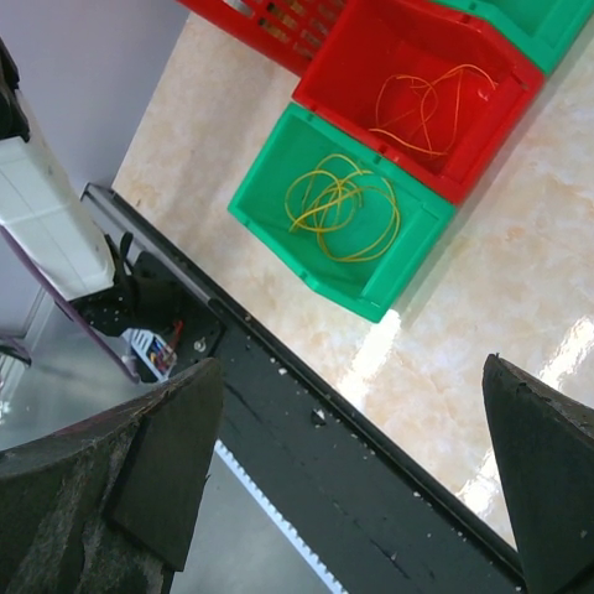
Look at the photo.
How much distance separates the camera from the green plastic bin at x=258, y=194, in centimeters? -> That's 46.9 cm.
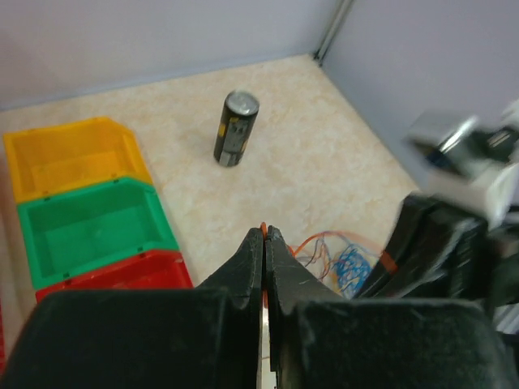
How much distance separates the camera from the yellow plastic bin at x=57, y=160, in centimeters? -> That's 52.1 cm.
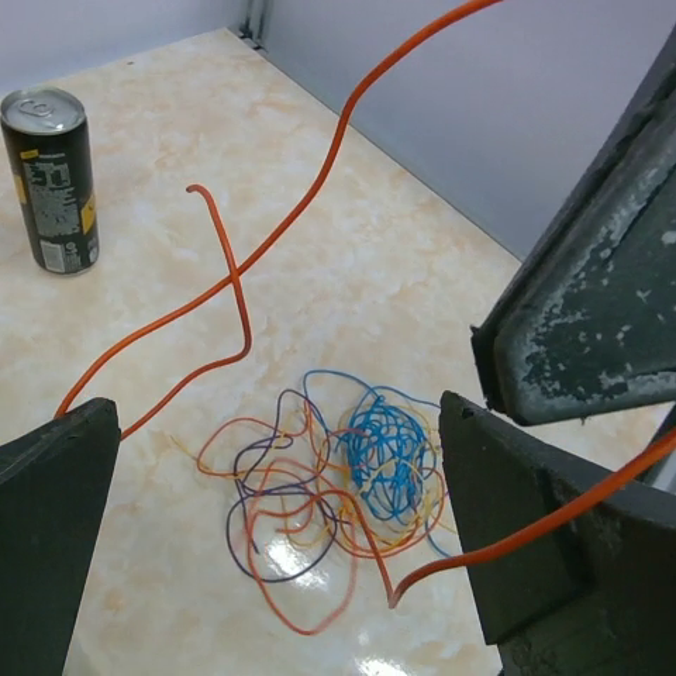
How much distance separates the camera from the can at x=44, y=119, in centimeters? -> That's 36.8 cm.
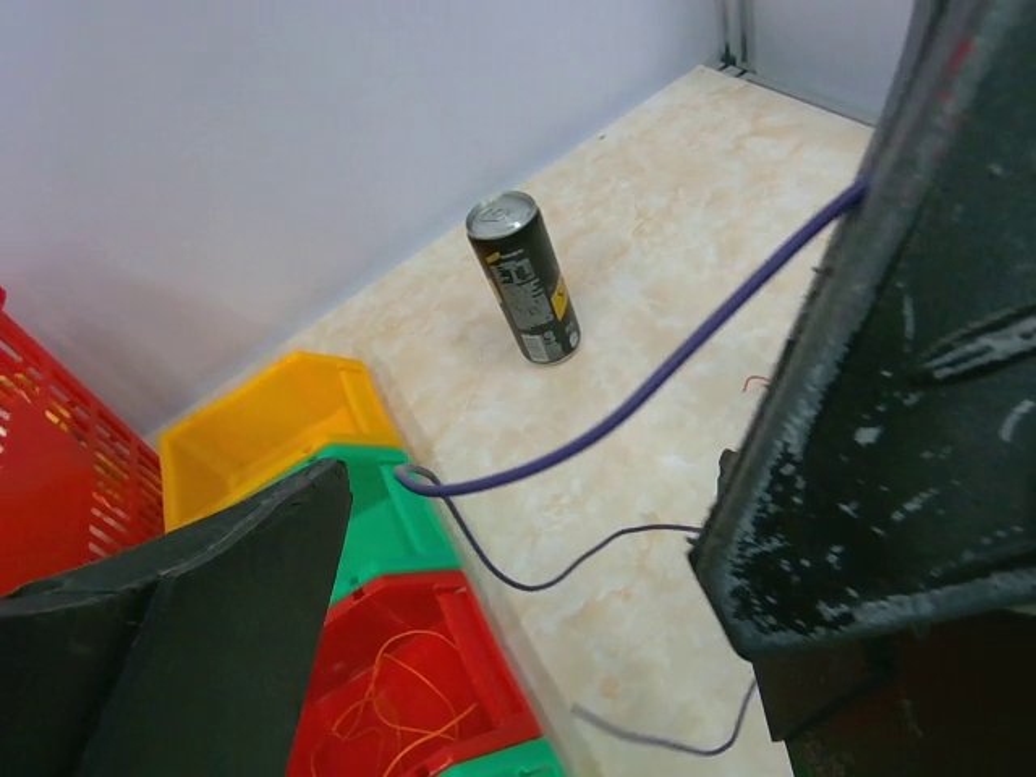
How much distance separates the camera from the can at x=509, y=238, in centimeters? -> That's 45.0 cm.
